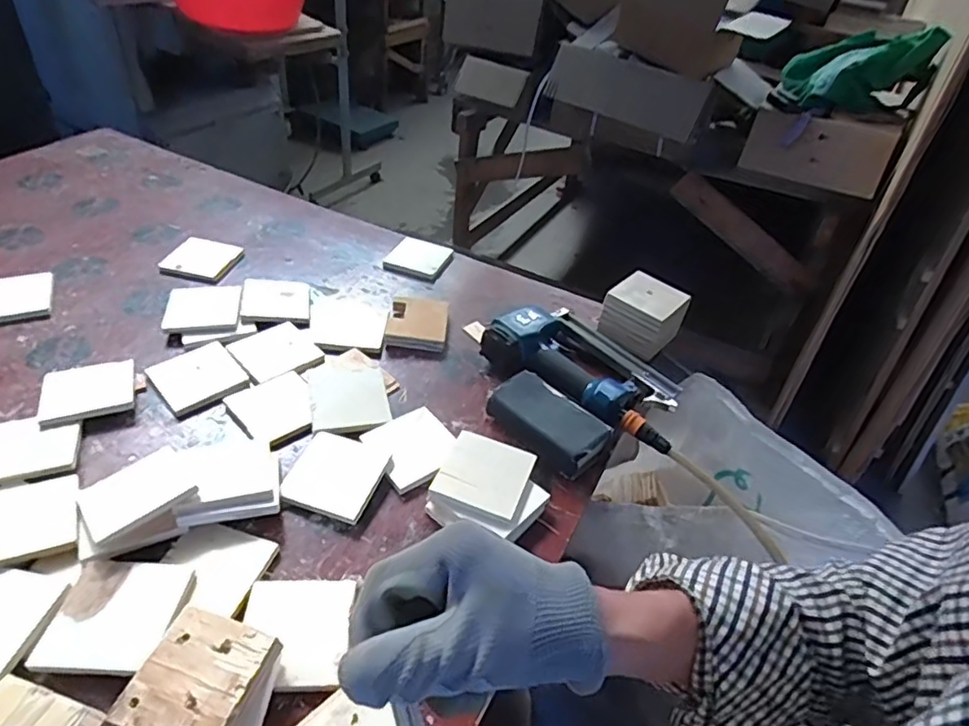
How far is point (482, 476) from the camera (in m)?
0.624
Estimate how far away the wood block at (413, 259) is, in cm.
97.7
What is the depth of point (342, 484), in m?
0.624
